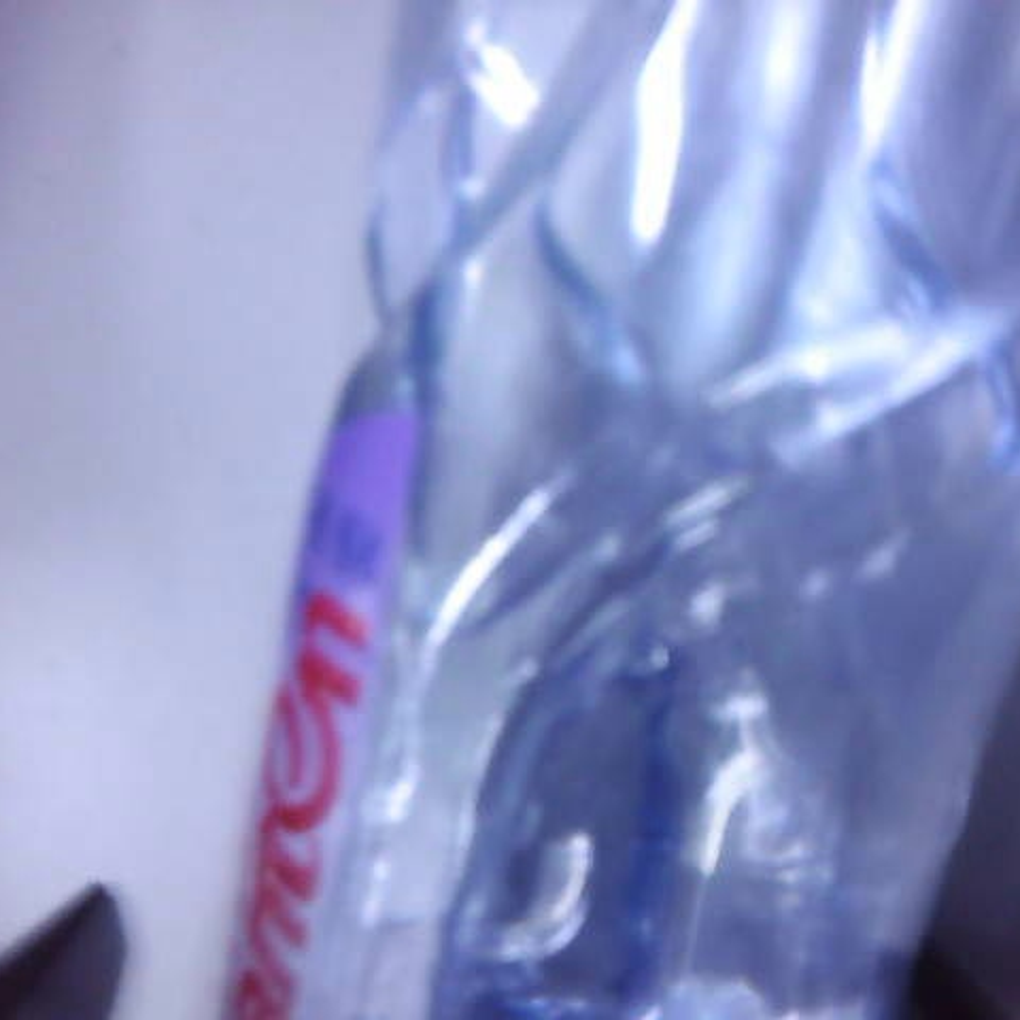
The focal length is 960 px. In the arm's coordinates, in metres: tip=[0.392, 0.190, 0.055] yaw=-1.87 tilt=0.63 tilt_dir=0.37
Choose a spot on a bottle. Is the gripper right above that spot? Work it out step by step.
Bottle: at (723, 409)
Going straight down, the gripper lands at: (583, 802)
Gap right in the image ≈ 0.019 m
Gap up in the image ≈ 0.047 m
Image right, in the arm's axes = (cos(yaw), sin(yaw)) = (cos(-1.87), sin(-1.87)) = (-0.295, -0.956)
Image up, in the arm's axes = (-sin(yaw), cos(yaw)) = (0.956, -0.295)
Move = gap right × image right + gap up × image up = 0.019 × (-0.295, -0.956) + 0.047 × (0.956, -0.295) = (0.039, -0.032) m
Target = tip + move = (0.392, 0.190) + (0.039, -0.032) = (0.431, 0.158) m
Distance to move = √(0.039² + (-0.032)²) = 0.050 m
Lined up (within 0.02 m)? 0.050 ≥ 0.02, so no
